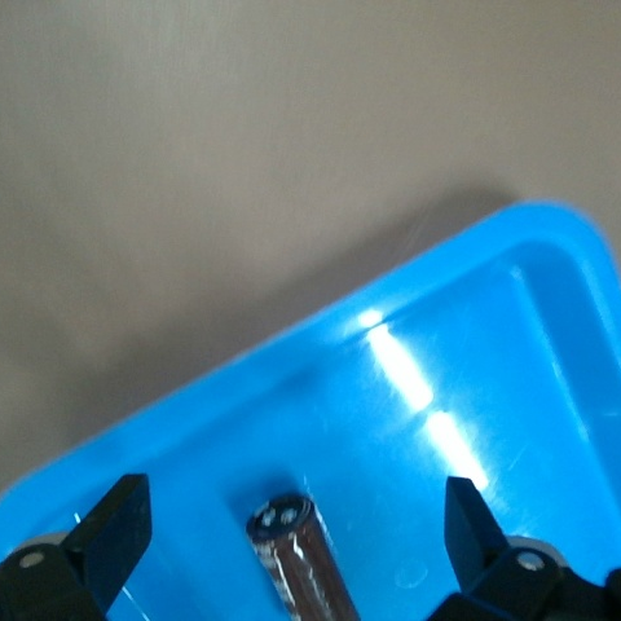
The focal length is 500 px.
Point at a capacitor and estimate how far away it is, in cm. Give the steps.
Location: (296, 554)
Edges: (270, 577), (332, 553)
Apparent size = sqrt((332 - 270)**2 + (577 - 553)**2) = 66 px
Real size ~ 2.6 cm
Depth = focal length * real size / apparent size = 500 * 2.6 / 66 = 19.7 cm
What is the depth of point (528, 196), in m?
0.22
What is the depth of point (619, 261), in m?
0.23
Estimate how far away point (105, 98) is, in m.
0.18
